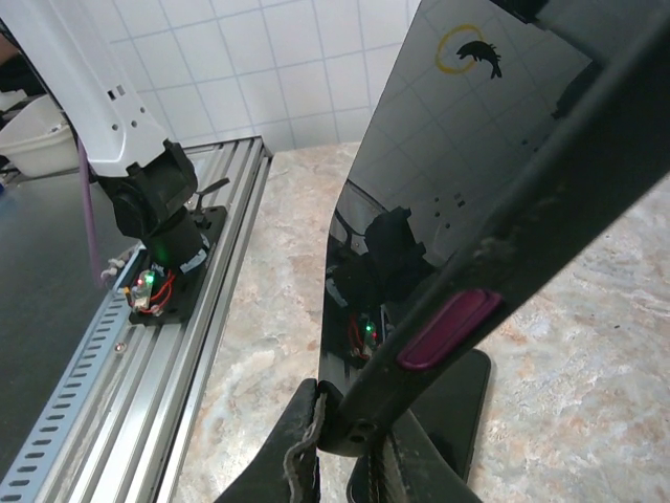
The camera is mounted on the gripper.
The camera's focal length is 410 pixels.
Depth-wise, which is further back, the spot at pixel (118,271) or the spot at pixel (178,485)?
spot at pixel (118,271)
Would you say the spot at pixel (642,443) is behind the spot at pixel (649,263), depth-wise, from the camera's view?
no
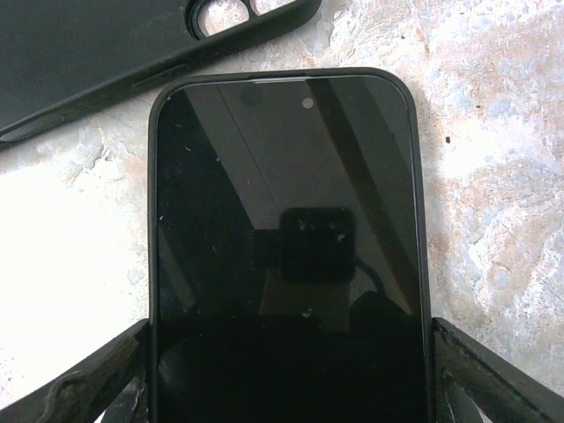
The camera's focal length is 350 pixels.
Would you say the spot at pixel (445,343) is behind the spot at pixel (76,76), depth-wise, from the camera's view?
no
